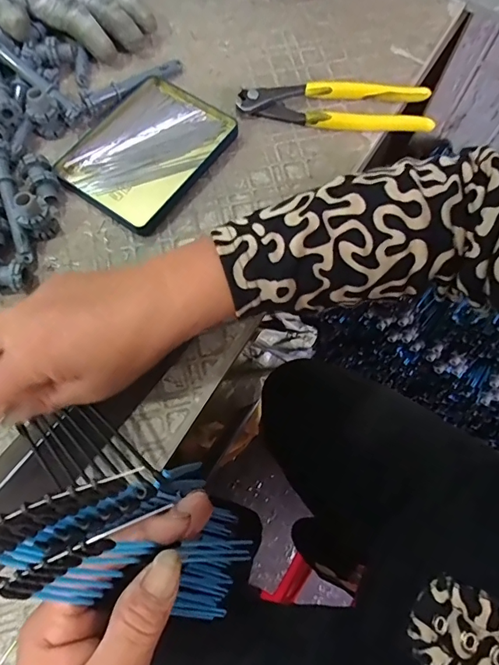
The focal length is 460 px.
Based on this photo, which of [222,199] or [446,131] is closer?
[222,199]

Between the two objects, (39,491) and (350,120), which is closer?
(39,491)

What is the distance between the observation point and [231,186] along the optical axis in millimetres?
375

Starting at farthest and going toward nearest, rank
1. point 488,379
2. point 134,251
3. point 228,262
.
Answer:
point 488,379 > point 134,251 > point 228,262

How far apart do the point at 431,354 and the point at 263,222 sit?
0.615 m

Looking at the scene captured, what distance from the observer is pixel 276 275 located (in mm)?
255

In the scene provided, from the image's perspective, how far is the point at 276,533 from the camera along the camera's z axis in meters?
0.994

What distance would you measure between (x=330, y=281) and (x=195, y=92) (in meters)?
0.251

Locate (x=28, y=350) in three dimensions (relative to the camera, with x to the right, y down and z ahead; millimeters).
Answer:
(-112, 9, 234)

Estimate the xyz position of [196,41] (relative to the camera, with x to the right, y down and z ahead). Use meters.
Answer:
(-0.050, -0.272, 0.429)

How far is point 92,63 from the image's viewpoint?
0.415 metres

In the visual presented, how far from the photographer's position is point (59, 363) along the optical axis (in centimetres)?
23.7

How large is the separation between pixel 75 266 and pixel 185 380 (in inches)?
4.85

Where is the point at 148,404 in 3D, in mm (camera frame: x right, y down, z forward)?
(-69, 49, 312)

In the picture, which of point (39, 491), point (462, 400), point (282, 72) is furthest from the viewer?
point (462, 400)

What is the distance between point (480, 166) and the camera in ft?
0.851

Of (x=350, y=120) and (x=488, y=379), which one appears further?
(x=488, y=379)

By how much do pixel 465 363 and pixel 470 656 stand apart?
0.602 meters

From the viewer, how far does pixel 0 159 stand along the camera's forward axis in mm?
344

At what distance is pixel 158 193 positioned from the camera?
0.365 m

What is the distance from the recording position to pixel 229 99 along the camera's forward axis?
406mm

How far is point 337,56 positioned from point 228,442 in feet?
2.547

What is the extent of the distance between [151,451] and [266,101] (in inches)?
11.80
